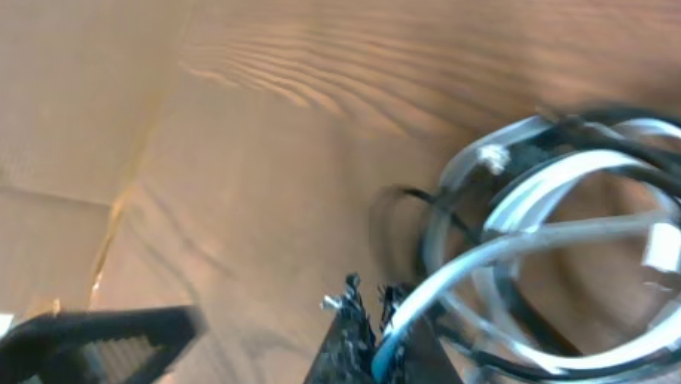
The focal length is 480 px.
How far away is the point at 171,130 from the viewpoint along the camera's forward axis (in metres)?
0.719

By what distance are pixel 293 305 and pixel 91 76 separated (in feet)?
1.799

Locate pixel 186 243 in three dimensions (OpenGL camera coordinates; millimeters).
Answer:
(-184, -61, -593)

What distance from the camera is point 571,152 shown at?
0.753 ft

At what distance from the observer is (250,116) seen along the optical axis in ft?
1.751

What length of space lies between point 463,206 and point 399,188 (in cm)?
6.0

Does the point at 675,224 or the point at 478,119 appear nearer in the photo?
the point at 675,224

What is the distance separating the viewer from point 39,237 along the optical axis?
0.774 meters

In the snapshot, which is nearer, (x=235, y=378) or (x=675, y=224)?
(x=675, y=224)

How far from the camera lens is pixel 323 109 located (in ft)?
1.406

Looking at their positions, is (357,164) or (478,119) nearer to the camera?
(478,119)

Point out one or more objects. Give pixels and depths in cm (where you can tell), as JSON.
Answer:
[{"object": "cardboard wall", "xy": [14, 78], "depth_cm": 69.2}, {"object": "white cable", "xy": [518, 250]}]

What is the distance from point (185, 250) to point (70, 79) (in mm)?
349

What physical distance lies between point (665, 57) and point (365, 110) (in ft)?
0.700

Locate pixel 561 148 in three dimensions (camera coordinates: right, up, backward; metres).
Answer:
(0.111, 0.022, -0.236)

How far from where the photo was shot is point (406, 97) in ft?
1.147

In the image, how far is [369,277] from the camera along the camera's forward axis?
34.2cm

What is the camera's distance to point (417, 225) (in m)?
0.317
